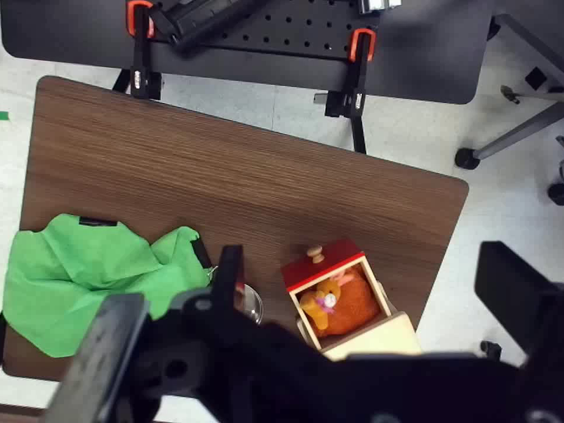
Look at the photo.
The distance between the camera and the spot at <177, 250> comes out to 62.0 cm.
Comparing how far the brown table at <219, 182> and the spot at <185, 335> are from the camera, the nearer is the spot at <185, 335>.
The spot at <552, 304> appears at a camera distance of 12.5 cm.
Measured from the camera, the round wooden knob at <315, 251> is 63.7 cm away.
